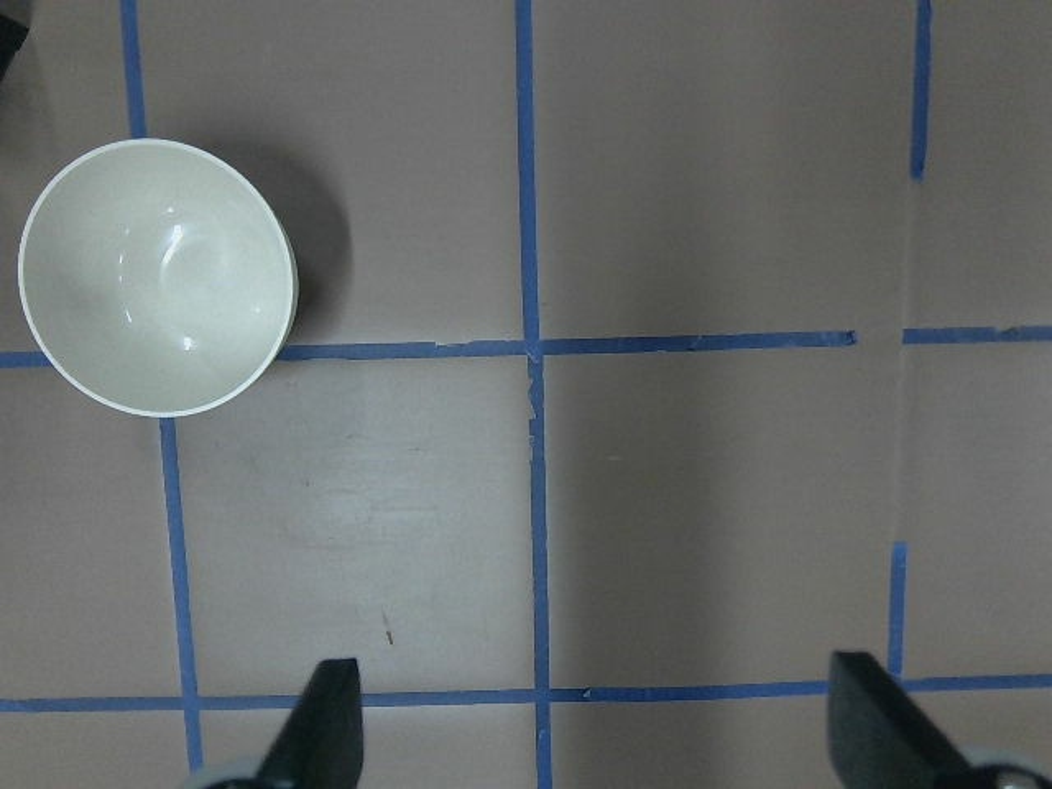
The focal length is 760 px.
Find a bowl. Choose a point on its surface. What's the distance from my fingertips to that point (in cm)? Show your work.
Where the fingertips would meet: at (589, 671), depth ≈ 16.0 cm
Bowl: at (158, 263), depth ≈ 47.9 cm
Forward = object depth − fingertip depth = 47.9 − 16.0 = 31.9 cm
Right of the fingertips ≈ -24.6 cm
Down from the fingertips ≈ -14.2 cm
Distance = √(forward² + right² + down²) = √(31.9² + (-24.6)² + (-14.2)²) = 42.7 cm
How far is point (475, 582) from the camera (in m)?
0.513
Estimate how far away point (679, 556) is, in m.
0.511
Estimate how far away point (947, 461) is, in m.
0.501
